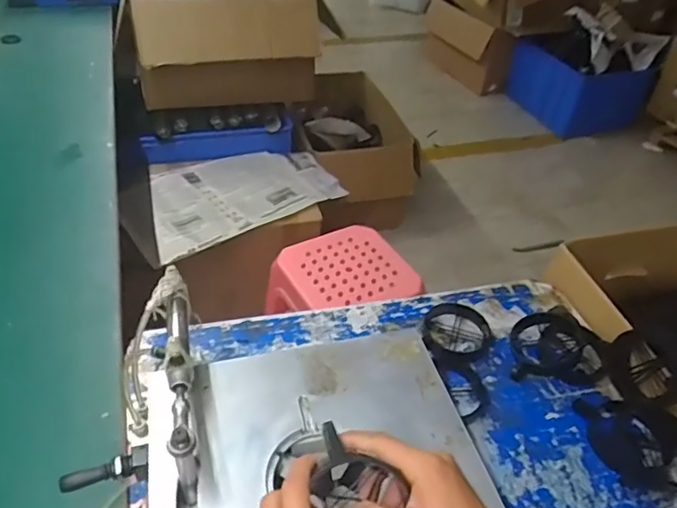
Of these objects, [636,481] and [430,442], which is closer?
[430,442]

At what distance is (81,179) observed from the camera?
3.560 ft

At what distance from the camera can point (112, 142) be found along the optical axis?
47.23 inches

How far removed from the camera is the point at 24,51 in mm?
1566

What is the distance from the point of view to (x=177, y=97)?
1.741 m

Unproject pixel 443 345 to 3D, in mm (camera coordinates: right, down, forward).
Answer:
(158, 138, 812)

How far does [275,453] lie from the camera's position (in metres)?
0.510

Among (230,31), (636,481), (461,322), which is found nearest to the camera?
(636,481)

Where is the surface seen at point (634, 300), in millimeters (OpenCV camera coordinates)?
(626, 97, 1143)

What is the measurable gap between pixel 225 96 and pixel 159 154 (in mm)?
292

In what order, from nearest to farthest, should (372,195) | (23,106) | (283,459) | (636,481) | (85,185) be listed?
1. (283,459)
2. (636,481)
3. (85,185)
4. (23,106)
5. (372,195)

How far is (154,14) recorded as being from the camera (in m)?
1.522

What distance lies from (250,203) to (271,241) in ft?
0.419

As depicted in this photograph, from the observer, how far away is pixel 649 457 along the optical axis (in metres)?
0.682

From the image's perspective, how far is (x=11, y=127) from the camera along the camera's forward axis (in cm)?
122.4

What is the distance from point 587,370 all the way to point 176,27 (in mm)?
1387

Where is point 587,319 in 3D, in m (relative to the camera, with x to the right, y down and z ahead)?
(0.421, 0.111, 0.913)

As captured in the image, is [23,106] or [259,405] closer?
[259,405]

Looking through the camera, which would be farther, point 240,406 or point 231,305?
point 231,305

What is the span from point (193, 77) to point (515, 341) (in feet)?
4.351

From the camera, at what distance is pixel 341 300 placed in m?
1.247

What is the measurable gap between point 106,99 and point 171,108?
0.429 metres

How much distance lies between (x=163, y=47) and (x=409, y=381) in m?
1.368
